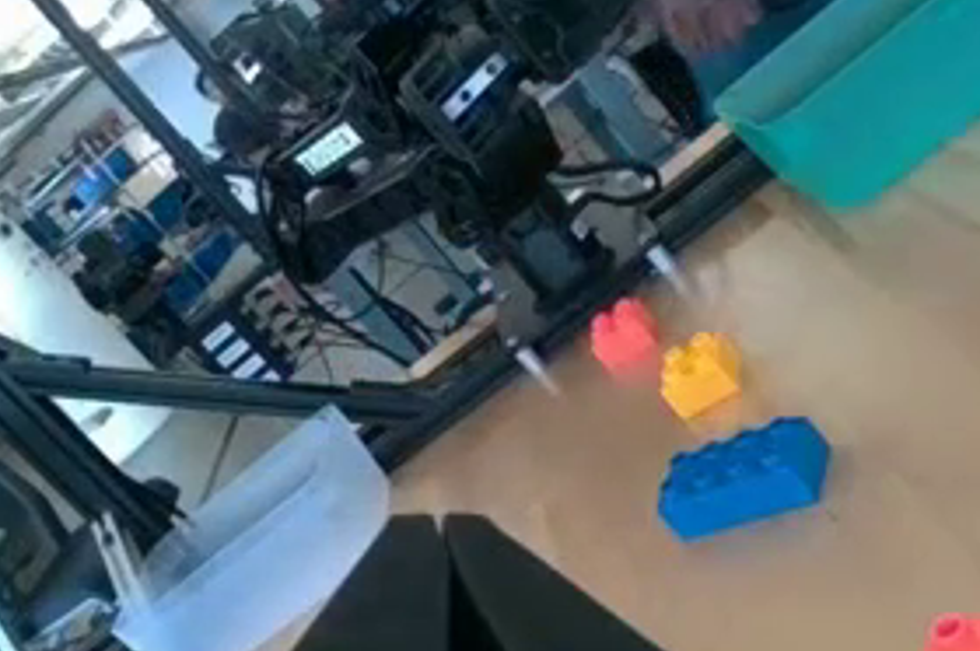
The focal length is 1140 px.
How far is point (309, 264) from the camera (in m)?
0.88
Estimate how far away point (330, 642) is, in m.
0.07
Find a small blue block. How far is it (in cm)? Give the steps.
Pixel: (750, 477)
Endpoints: (658, 508), (827, 451)
Size in pixels = √((827 − 658)² + (508 − 451)²) = 178 px
Actual size ≈ 6.9 cm
Depth = focal length × actual size / size in pixels = 1140 × 6.9 / 178 = 44.2 cm
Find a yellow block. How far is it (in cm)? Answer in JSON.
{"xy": [705, 362], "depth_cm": 54.5}
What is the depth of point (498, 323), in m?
0.81
